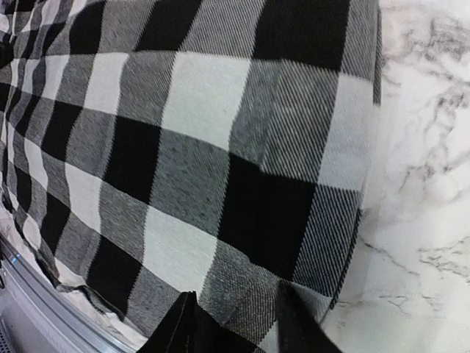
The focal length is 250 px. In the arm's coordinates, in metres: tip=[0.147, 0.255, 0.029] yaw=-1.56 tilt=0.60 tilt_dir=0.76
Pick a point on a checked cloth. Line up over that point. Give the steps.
Checked cloth: at (186, 145)
Going straight down, the gripper lands at: (242, 290)
Offset right in the image ≈ -0.027 m
Offset up in the image ≈ 0.064 m
Image right, in the arm's axes = (cos(yaw), sin(yaw)) = (cos(-1.56), sin(-1.56)) = (0.011, -1.000)
Image up, in the arm's axes = (-sin(yaw), cos(yaw)) = (1.000, 0.011)
Move = offset right × image right + offset up × image up = -0.027 × (0.011, -1.000) + 0.064 × (1.000, 0.011) = (0.064, 0.028) m
New position = tip + move = (0.147, 0.255) + (0.064, 0.028) = (0.211, 0.283) m
Length of the move = √(0.064² + 0.028²) = 0.070 m
Already lined up (within 0.02 m)? 0.070 ≥ 0.02, so no
